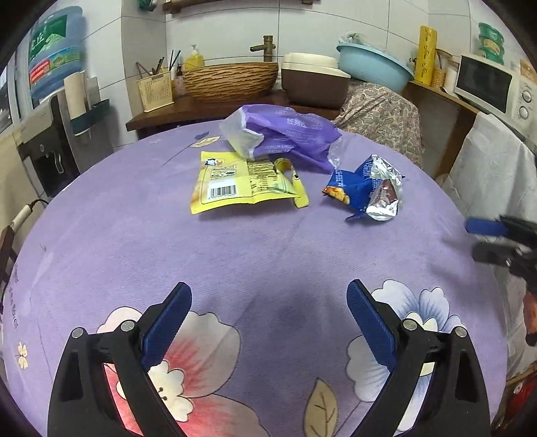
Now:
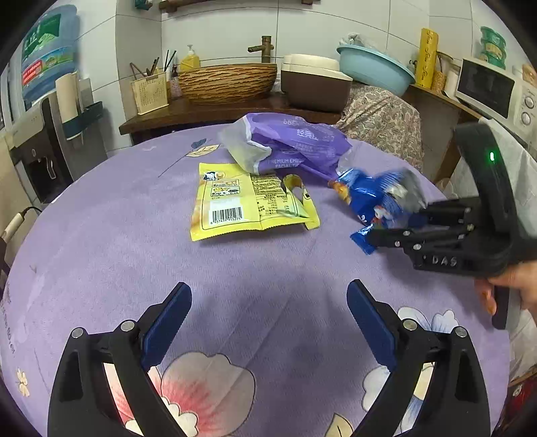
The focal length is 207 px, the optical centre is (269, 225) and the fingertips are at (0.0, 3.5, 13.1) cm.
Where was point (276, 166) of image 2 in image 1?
[269, 152]
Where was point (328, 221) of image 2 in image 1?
[317, 202]
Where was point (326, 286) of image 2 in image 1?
[311, 259]
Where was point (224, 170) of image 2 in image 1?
[224, 157]
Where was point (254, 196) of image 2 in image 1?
[248, 176]
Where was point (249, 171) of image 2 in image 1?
[245, 157]
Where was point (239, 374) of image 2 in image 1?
[226, 332]
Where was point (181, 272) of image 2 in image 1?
[179, 243]
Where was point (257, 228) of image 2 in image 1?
[249, 201]
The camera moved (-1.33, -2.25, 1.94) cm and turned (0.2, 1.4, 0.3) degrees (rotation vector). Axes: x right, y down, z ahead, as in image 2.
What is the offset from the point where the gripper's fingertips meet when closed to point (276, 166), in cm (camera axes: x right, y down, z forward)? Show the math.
Match in image 1: (269, 152)
Lens distortion: too large to triangulate
Depth ≈ 20.6 cm
Right of the camera ≈ 0.8 cm
Down from the camera ≈ -6.1 cm
Offset = (right, down, depth) - fingertips = (0.8, -6.1, 20.6) - (0.0, 3.5, 13.1) = (0.8, -9.6, 7.5) cm
Is that point where the fingertips would close? no
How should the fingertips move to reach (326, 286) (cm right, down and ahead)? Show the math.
Match in image 1: (311, 259)
Lens distortion: too large to triangulate
Depth ≈ 16.3 cm
Right of the camera ≈ 4.7 cm
Down from the camera ≈ 5.1 cm
Offset = (right, down, depth) - fingertips = (4.7, 5.1, 16.3) - (0.0, 3.5, 13.1) = (4.7, 1.6, 3.2) cm
Is that point where the fingertips would close? no
